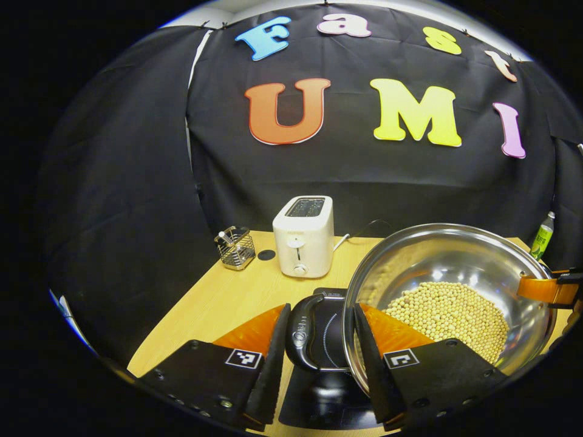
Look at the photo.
Depth check: which is nearer the camera, the point at (240, 346) or the point at (414, 147)? Use a full sentence.
Answer: The nearer to the camera, of the point at (240, 346) and the point at (414, 147), is the point at (240, 346).
Which one is deeper in the image, the toaster located at (303, 235) or the point at (378, 345)? Use a full sentence.
Answer: Ranking the point at (378, 345) and the toaster located at (303, 235) by depth, the farther comes out as the toaster located at (303, 235).
What's the distance between the toaster located at (303, 235) and the point at (207, 153)? Reply in plain English.
Answer: Straight-line distance, the toaster located at (303, 235) to the point at (207, 153): 582 mm.
How far does the point at (434, 346) lie from the point of view of this shot? Tell me briefly.
Answer: The point at (434, 346) sits 52 mm from the camera.
